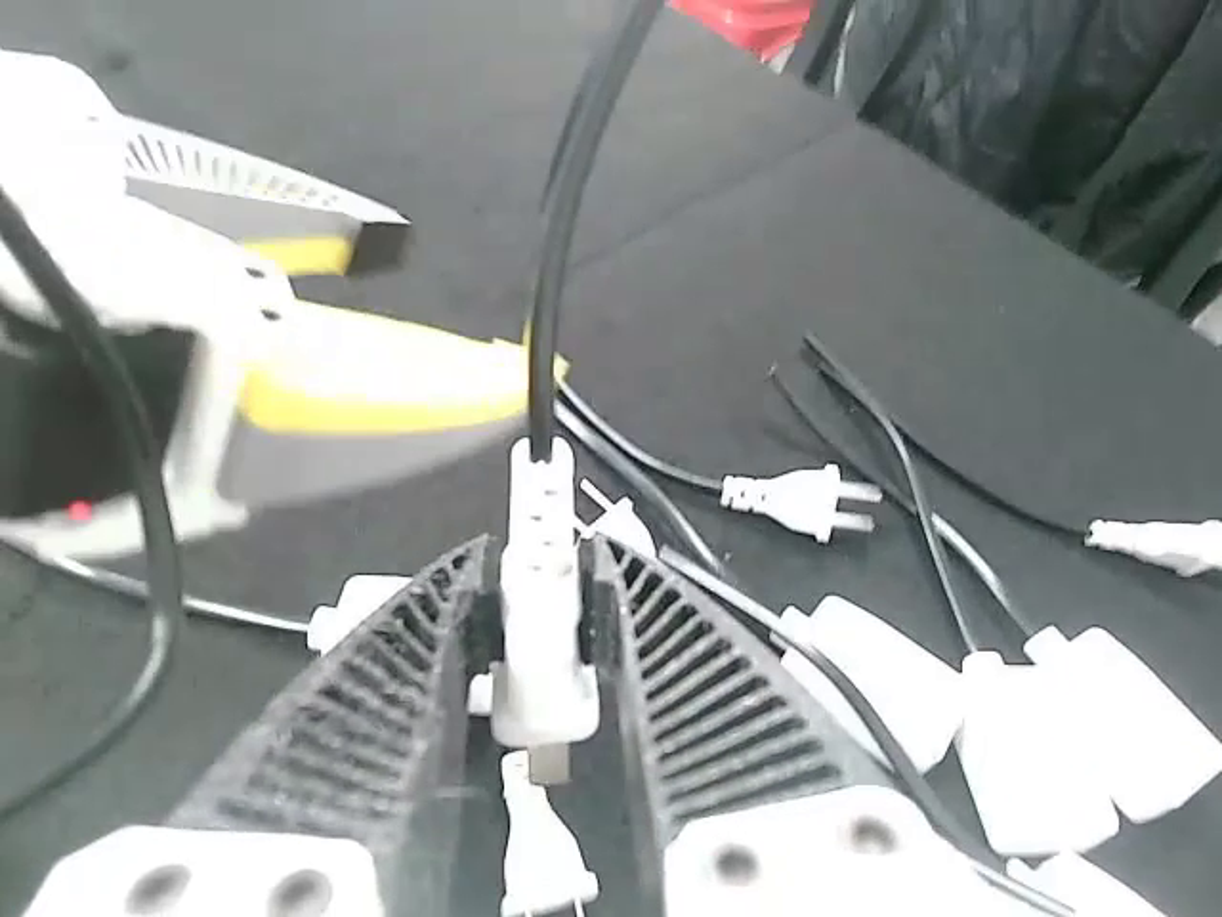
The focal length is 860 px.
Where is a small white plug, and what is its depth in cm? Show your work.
Pixel: (804, 497)
Edge pixels: (789, 528), (811, 469)
Apparent size = √((811 - 789)² + (528 - 469)²) = 63 px
Real size ≈ 2.2 cm
Distance = focal length · real size / apparent size = 860 · 2.2 / 63 = 30.0 cm
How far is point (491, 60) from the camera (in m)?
0.48
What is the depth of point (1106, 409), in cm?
36.4
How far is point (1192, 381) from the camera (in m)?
0.38
